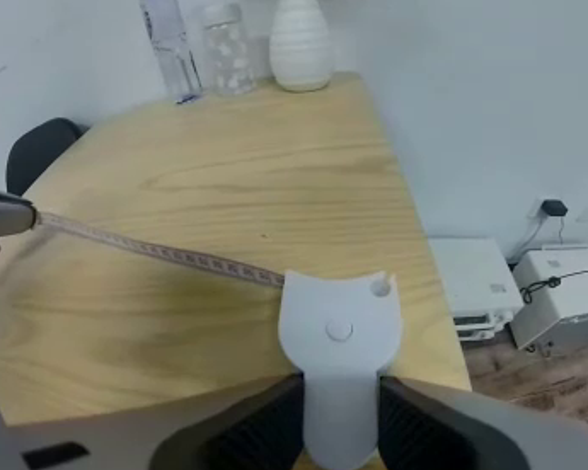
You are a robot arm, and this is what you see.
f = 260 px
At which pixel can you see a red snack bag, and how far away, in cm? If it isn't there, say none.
none

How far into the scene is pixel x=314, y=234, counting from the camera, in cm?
17.2

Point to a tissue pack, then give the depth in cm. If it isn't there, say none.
none

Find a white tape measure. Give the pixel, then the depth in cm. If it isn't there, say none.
x=341, y=341, 10.3 centimeters

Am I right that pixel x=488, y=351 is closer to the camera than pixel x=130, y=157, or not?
No

